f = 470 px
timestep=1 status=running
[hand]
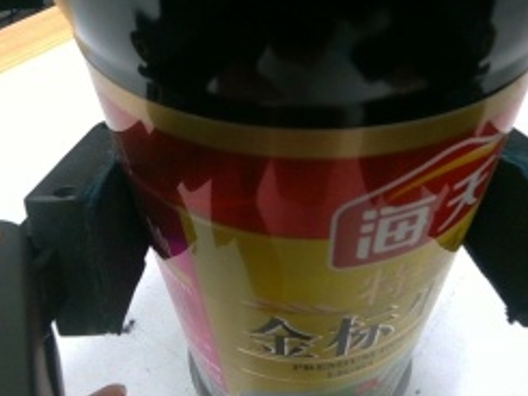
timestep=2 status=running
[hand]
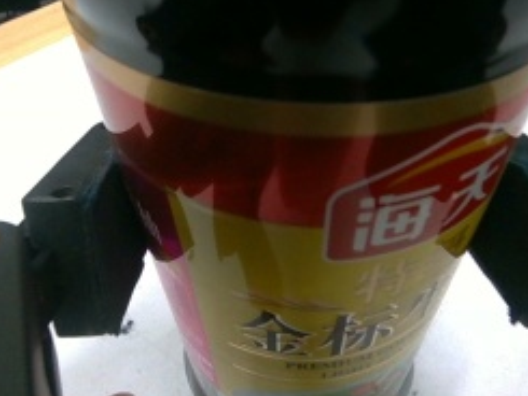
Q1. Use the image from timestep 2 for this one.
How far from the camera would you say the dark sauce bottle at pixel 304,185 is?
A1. Its depth is about 2.4 in.

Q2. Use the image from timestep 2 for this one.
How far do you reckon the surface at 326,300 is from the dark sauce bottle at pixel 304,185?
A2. 1.0 in or so.

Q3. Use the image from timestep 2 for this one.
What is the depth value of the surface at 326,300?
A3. It's 3.1 in away.

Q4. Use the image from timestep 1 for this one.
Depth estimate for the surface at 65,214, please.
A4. About 3.0 in.

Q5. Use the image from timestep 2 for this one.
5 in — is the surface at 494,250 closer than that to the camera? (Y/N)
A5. Y

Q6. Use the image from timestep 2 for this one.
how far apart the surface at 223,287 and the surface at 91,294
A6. Just about 0.9 in.

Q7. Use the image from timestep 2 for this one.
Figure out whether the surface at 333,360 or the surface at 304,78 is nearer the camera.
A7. The surface at 304,78 is the nearer one.

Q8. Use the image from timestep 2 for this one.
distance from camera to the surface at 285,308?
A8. That's 3.2 in.

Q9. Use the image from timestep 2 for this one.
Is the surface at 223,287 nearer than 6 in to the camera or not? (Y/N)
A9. Y

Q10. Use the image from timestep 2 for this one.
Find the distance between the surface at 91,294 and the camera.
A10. I'd estimate 3.2 in.

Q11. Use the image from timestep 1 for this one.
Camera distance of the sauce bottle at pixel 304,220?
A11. I'd estimate 2.6 in.

